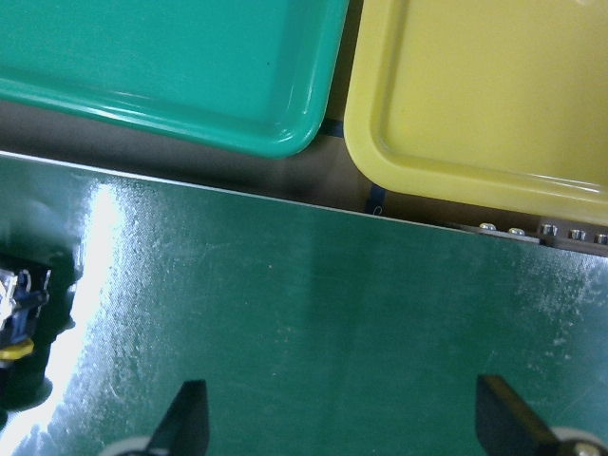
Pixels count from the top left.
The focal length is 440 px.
(1) What distance separates the spot at (193, 73) from the camera? Measure in millimetres. Use a full sentence.
Solution: The distance between the lens and the spot at (193, 73) is 261 mm.
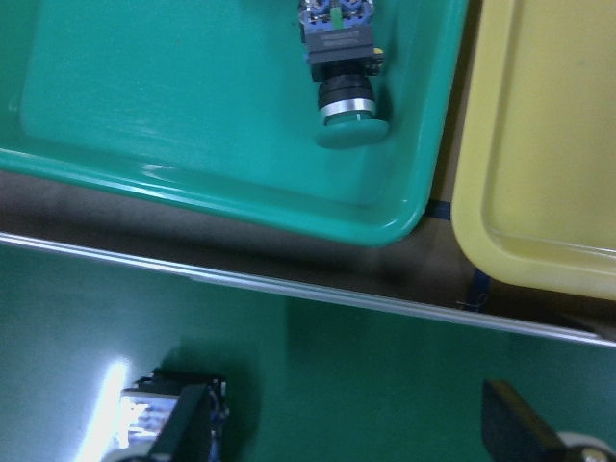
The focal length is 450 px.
(2) What distance separates the spot at (330, 131) from the camera? Measure in millimetres. Use a full sentence.
Solution: The distance between the lens and the spot at (330, 131) is 225 mm.
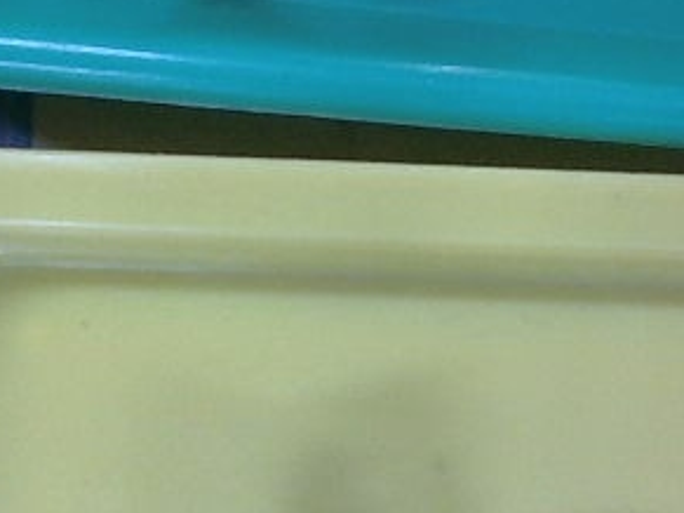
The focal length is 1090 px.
(3) What distance separates the spot at (541, 490) from the camera? Measure in millimetres. Use a full sentence.
Solution: The distance between the lens and the spot at (541, 490) is 236 mm.
